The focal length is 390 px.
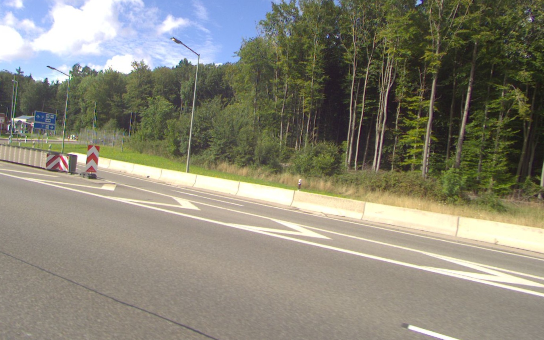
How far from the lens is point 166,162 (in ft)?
137

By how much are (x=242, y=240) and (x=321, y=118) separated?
67289 mm

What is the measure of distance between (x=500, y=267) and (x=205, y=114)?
127ft

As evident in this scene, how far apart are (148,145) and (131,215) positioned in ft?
135

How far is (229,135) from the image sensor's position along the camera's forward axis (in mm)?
46352

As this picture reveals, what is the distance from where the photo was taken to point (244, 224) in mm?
10514

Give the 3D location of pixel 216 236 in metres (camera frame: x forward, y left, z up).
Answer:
(8.10, 1.17, -1.34)

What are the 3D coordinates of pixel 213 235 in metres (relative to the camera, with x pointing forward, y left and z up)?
(8.30, 1.27, -1.35)

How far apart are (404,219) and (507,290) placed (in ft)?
29.3

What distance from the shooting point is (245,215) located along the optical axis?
12.7m

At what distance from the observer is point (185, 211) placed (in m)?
11.6

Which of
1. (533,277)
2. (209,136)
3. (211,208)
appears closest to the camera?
(533,277)

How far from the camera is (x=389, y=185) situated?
3203cm

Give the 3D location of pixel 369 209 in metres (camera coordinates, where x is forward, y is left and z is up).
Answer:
(16.93, -4.04, -1.59)

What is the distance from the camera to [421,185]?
31143 millimetres

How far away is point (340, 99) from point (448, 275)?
7310cm

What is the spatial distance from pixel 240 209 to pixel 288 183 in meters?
21.3

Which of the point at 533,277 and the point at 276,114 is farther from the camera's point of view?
the point at 276,114

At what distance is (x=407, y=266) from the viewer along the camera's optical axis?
312 inches

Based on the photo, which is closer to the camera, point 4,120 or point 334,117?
point 4,120

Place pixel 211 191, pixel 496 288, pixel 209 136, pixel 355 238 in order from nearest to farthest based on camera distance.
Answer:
pixel 496 288
pixel 355 238
pixel 211 191
pixel 209 136

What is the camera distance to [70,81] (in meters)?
37.2

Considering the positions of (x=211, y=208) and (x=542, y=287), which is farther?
(x=211, y=208)
